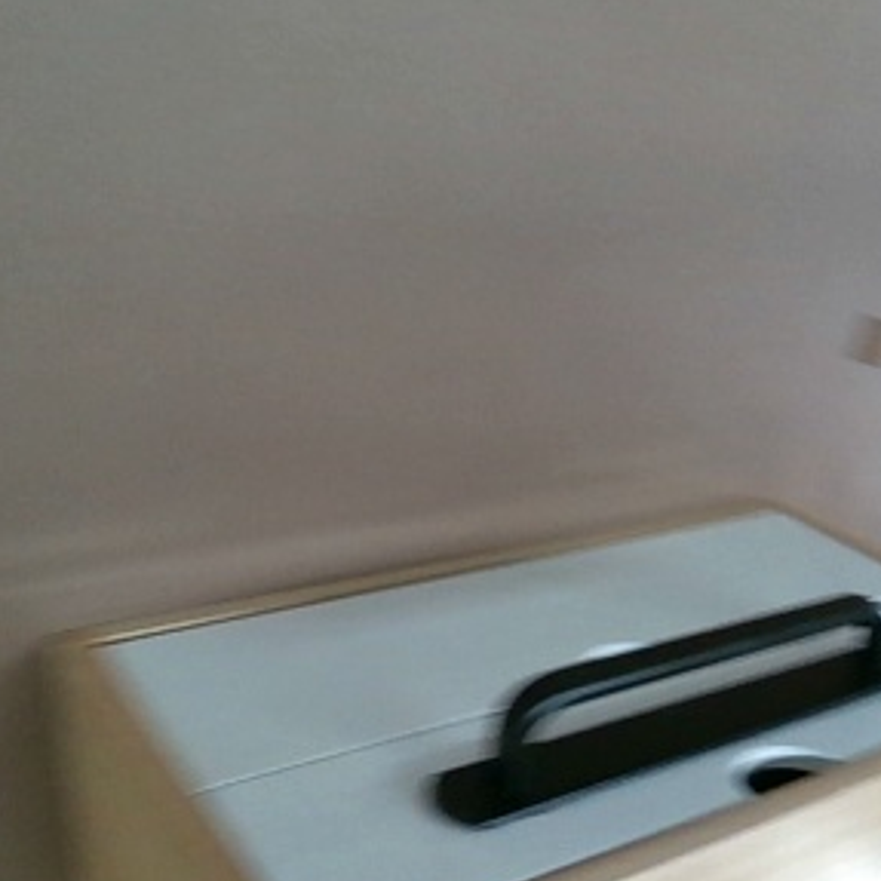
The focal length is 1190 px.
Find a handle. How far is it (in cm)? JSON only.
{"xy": [689, 704], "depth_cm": 39.6}
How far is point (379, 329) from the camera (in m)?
0.443
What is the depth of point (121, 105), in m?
0.360
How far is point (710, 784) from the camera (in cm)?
36.6
